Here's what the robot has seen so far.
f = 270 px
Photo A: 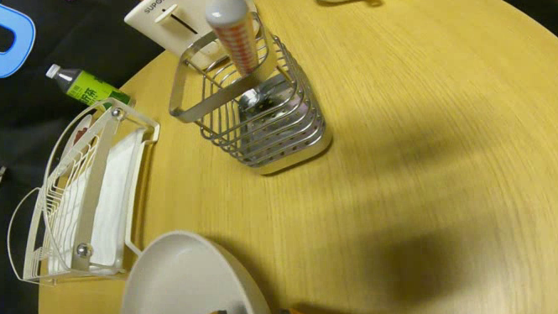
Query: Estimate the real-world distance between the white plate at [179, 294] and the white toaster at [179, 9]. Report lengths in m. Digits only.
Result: 0.354
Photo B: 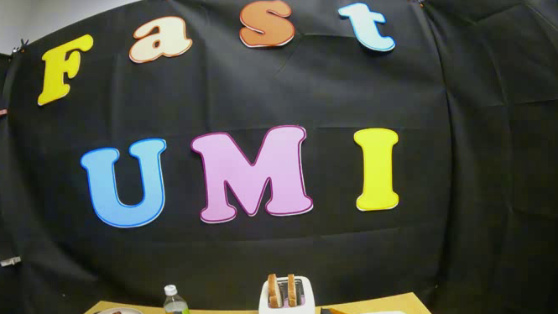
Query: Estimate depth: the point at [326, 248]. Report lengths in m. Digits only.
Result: 0.813
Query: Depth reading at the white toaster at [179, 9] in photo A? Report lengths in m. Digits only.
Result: 0.272
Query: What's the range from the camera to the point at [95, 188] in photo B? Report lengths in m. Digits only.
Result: 0.760
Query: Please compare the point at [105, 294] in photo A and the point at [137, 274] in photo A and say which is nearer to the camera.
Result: point at [137, 274] in photo A
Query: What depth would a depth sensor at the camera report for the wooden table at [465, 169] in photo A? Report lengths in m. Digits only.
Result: 0.150
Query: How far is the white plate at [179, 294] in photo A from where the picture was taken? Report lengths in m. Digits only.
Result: 0.192
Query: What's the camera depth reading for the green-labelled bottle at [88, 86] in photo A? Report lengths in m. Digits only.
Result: 0.409
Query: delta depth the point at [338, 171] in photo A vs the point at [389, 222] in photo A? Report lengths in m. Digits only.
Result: 0.039
